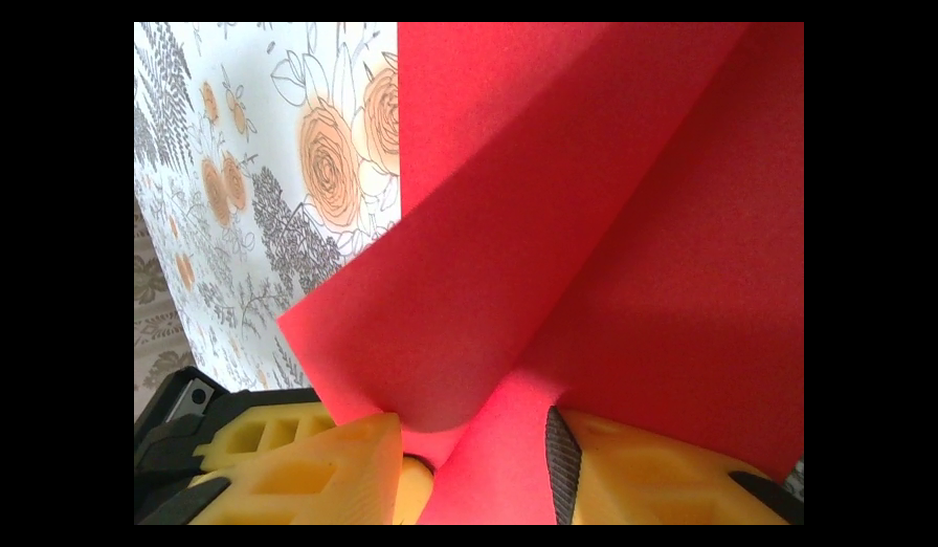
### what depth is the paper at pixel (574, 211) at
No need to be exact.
Measured from the camera, the paper at pixel (574, 211) is 3 in away.

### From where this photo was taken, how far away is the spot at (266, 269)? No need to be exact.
The spot at (266, 269) sits 8 in from the camera.

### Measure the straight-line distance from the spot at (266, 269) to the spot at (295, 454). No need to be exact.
The straight-line distance between the spot at (266, 269) and the spot at (295, 454) is 6 in.

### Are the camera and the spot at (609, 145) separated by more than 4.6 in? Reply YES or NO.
NO

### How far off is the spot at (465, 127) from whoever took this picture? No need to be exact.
From the lens, the spot at (465, 127) is about 3 in away.

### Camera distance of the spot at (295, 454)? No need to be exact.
The spot at (295, 454) sits 3 in from the camera.

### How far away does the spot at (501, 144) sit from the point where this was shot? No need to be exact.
Measured from the camera, the spot at (501, 144) is 3 in away.

